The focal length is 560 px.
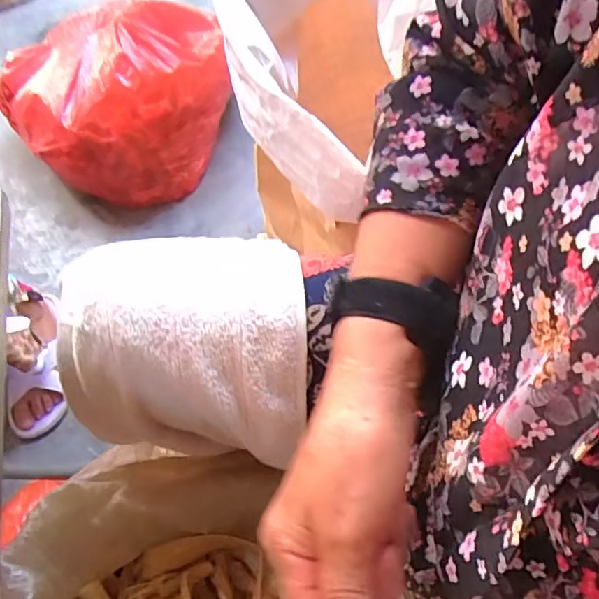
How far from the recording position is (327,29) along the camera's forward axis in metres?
0.783

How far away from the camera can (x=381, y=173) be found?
0.300m

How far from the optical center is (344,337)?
265mm

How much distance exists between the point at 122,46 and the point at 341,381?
80.1 cm

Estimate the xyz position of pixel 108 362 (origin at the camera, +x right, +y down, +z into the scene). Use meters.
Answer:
(-0.122, 0.041, 0.359)

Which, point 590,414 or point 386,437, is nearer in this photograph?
point 590,414

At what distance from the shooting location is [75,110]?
0.911 m

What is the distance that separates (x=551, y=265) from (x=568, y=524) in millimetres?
88

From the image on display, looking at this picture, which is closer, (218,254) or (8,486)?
(218,254)

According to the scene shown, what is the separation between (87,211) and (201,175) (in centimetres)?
22.4

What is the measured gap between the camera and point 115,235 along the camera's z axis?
3.455 feet

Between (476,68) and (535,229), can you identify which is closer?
(535,229)

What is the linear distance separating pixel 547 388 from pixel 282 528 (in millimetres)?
127

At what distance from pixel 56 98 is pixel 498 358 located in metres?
0.932

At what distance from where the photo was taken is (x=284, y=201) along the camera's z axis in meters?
0.697

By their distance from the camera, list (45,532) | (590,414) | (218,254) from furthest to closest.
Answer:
(45,532)
(218,254)
(590,414)

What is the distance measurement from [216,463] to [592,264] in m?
0.401

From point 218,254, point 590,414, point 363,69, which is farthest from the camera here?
point 363,69

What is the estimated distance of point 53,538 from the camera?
455 millimetres

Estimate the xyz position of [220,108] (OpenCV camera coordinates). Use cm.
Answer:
(-14.1, -34.2, 102.4)

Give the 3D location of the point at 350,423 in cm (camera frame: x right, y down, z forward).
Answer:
(2.2, 5.3, 23.6)

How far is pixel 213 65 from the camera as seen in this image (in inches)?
37.35

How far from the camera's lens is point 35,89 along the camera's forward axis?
0.979 m
